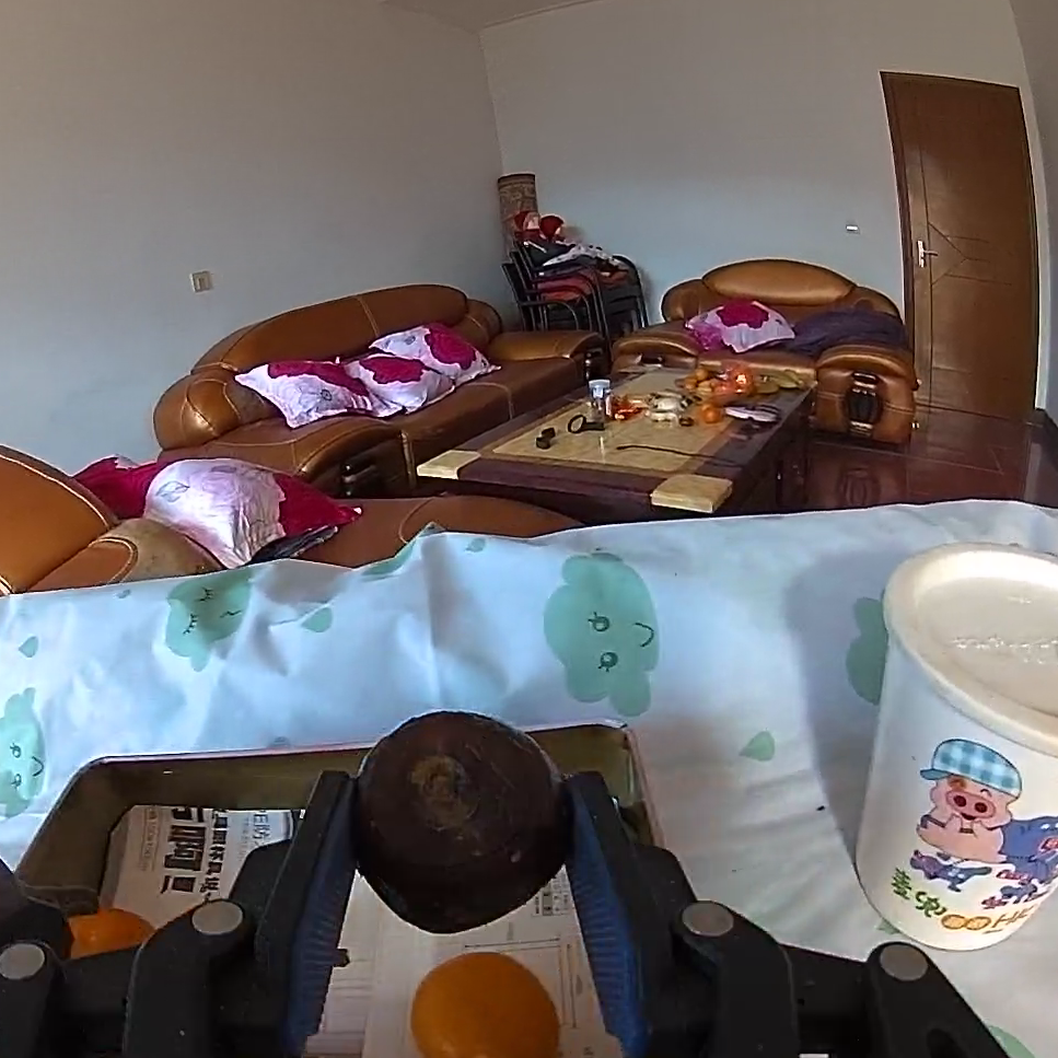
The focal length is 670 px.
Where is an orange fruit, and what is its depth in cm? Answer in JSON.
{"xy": [484, 1026], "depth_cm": 13.7}
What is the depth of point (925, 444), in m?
2.713
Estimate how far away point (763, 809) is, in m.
0.215
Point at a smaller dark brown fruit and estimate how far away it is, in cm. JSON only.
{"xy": [462, 822], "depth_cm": 10.5}
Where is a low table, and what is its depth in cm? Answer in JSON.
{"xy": [624, 455], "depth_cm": 154.3}
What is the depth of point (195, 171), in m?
2.311
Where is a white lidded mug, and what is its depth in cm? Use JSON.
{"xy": [1018, 751], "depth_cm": 10.6}
